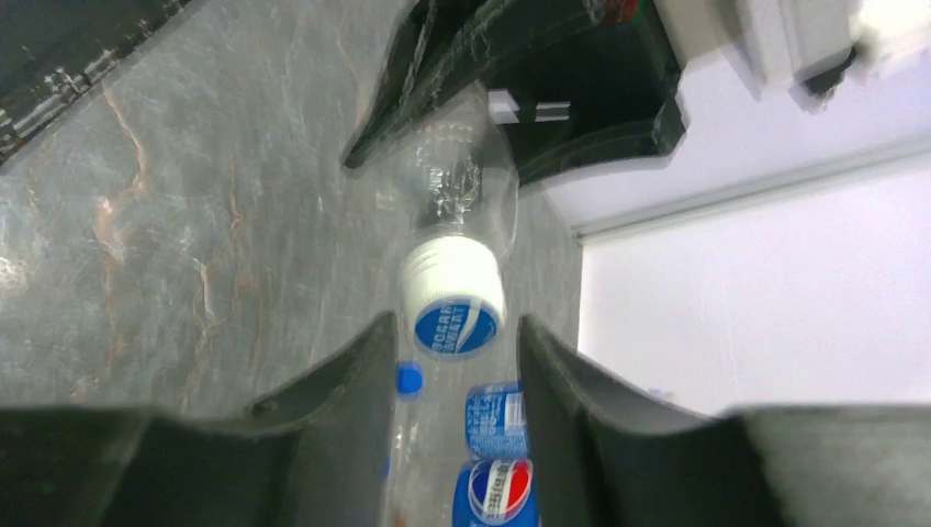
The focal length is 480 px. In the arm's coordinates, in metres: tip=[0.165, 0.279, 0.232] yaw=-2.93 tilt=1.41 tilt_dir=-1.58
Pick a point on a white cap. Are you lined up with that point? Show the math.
White cap: pixel (450, 277)
Spot straight below the gripper: (141, 384)
Error right in the picture ≈ -0.020 m, ignoring height (the point only appears right of the landing spot because of the viewpoint)
Error up in the picture ≈ 0.004 m
Picture right, in the arm's axes = (cos(yaw), sin(yaw)) = (cos(-2.93), sin(-2.93)) = (-0.978, -0.210)
Picture up, in the arm's axes = (-sin(yaw), cos(yaw)) = (0.210, -0.978)
Move = error right × picture right + error up × picture up = -0.020 × (-0.978, -0.210) + 0.004 × (0.210, -0.978) = (0.020, 0.000) m
New position = tip + move = (0.165, 0.279) + (0.020, 0.000) = (0.185, 0.279) m
Distance to move = √(0.020² + 0.000²) = 0.02000 m
Lined up (within 0.02 m)? 0.02000 ≥ 0.02, so no
